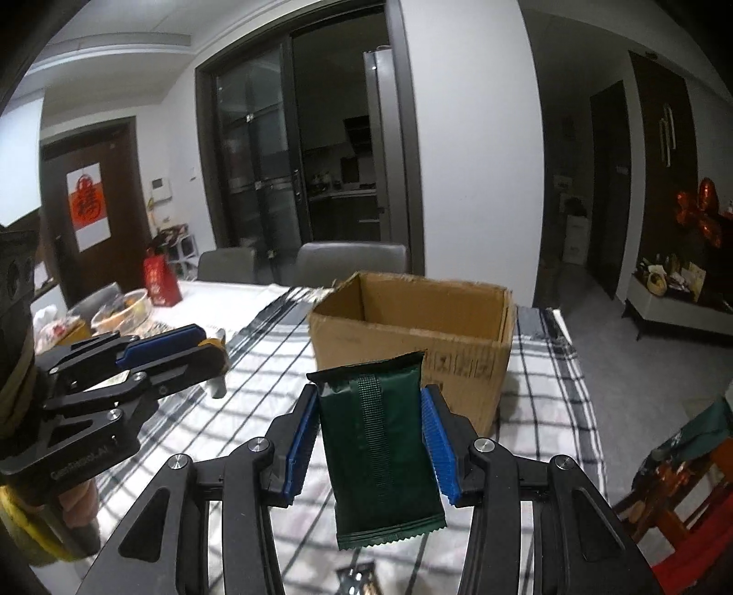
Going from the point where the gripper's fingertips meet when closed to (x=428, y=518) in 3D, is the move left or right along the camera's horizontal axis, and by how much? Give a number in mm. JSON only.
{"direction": "right", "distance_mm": 24}

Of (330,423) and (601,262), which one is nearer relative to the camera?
(330,423)

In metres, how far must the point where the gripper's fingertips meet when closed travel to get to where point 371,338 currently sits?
0.173

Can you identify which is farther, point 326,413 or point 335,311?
point 335,311

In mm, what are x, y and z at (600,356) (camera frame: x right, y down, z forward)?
(1496, 270, 1378)

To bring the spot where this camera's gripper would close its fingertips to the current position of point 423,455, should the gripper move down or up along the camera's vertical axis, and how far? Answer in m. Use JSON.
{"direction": "down", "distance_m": 0.024}

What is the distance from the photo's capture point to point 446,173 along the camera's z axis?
1.174 metres

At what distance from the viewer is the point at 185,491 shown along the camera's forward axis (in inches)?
2.08

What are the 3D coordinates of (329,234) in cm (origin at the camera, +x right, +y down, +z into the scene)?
(-55.5, -108.7, 364.3)

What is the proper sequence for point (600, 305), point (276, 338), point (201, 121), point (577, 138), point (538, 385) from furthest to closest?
1. point (577, 138)
2. point (600, 305)
3. point (201, 121)
4. point (276, 338)
5. point (538, 385)

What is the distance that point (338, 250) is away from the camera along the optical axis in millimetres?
813

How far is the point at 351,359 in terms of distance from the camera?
0.332m

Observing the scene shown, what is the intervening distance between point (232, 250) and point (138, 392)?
0.993 m

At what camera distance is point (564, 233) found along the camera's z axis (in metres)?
2.663

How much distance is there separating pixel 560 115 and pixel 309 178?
3.521 meters

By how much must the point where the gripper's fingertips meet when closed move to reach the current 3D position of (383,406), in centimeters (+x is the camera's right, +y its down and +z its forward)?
(0.4, 0.2, -1.4)

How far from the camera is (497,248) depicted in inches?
49.76

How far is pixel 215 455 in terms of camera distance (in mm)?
319

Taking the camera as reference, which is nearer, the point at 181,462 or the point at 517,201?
the point at 181,462

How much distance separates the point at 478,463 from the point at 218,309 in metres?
0.840

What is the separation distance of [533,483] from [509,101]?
1.417m

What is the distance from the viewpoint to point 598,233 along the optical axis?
224.9cm

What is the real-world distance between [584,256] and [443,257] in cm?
252.8

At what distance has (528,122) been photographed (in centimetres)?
89.7

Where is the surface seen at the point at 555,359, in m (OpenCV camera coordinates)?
(0.334, 0.080, 0.429)

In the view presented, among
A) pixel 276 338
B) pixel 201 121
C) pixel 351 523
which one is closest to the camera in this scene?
pixel 351 523

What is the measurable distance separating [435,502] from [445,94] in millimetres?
1426
